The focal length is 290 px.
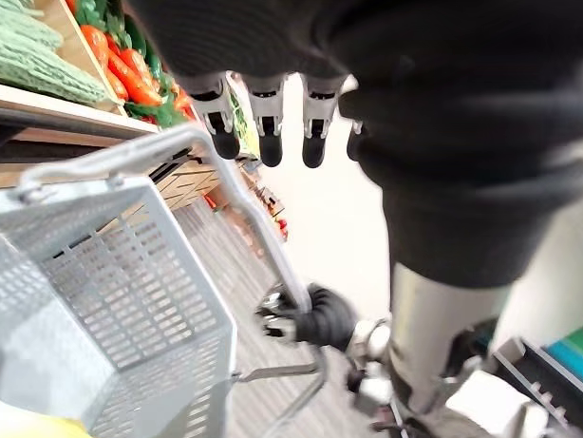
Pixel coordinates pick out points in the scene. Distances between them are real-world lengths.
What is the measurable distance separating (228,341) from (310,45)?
42.6 centimetres

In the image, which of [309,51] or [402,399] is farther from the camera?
[402,399]

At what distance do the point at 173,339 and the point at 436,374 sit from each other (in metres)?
0.439

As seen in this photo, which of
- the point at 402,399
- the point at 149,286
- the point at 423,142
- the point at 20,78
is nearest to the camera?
the point at 423,142

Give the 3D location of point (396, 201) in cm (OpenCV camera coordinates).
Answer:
(2.6, -0.4, 7.2)

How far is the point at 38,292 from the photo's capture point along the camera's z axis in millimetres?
381

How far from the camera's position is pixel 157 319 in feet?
1.447

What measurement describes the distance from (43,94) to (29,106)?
0.061m

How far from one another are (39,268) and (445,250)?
496mm

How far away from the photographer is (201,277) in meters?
0.433

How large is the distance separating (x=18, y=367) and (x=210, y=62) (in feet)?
1.418

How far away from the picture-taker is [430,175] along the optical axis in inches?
2.38

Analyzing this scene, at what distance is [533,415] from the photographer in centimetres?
26.9

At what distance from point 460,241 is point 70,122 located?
0.492 m

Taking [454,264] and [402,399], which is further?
[402,399]

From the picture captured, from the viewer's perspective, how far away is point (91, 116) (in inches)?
17.19

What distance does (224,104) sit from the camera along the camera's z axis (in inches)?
5.53

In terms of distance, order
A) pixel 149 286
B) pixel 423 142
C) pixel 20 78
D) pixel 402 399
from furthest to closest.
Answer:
1. pixel 149 286
2. pixel 20 78
3. pixel 402 399
4. pixel 423 142

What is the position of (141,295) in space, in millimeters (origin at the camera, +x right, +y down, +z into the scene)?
(-224, 114, 434)

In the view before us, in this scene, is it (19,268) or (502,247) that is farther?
(19,268)

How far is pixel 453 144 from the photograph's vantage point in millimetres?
55

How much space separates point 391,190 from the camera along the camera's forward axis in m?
0.069

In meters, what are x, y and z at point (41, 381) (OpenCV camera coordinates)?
(-0.298, 0.194, 0.342)
